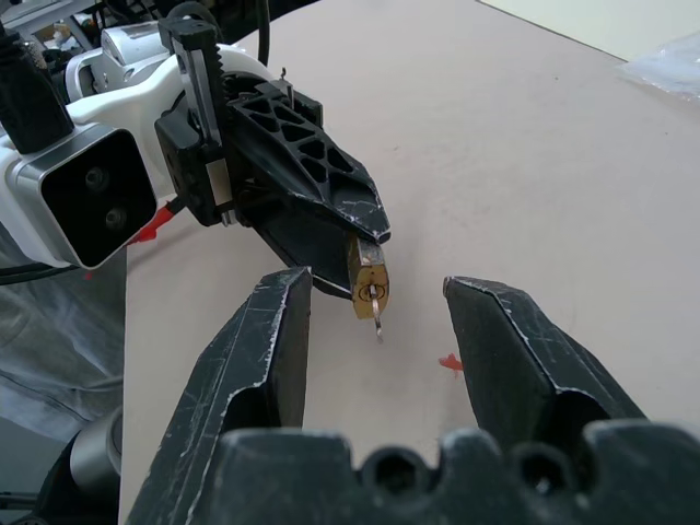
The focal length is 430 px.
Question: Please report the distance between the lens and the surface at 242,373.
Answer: 6.2 centimeters

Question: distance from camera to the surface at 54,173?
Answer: 13.0 centimeters

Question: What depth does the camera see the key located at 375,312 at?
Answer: 12.5 centimeters

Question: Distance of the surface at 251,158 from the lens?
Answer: 14.3 centimeters

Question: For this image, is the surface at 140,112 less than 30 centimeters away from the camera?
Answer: yes

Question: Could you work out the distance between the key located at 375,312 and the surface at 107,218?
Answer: 10.1 centimeters

